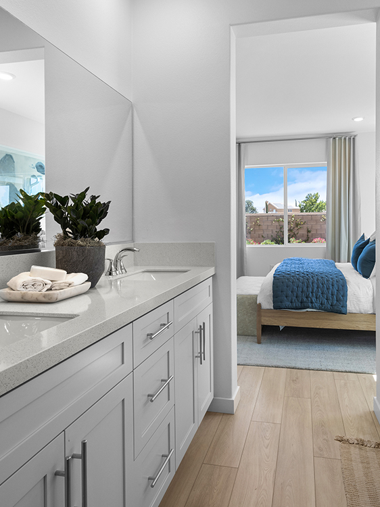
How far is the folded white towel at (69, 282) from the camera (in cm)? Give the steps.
Opposite edges: (50, 286), (88, 276)
True span ≈ 14.4 cm
Span in the image = √((88 - 50)² + (286 - 276)²) = 39 px
Focal length ≈ 400 px
Depth = focal length · true span / span in the image = 400 · 14.4 / 39 = 147.7 cm
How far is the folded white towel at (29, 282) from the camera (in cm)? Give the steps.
Opposite edges: (7, 281), (51, 283)
True span ≈ 14.9 cm
Span in the image = √((51 - 7)² + (283 - 281)²) = 44 px
Depth = focal length · true span / span in the image = 400 · 14.9 / 44 = 135.5 cm
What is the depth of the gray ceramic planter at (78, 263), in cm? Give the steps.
Opposite edges: (55, 266), (105, 266)
True span ≈ 20.6 cm
Span in the image = 105 - 55 = 50 px
Depth = focal length · true span / span in the image = 400 · 20.6 / 50 = 164.8 cm
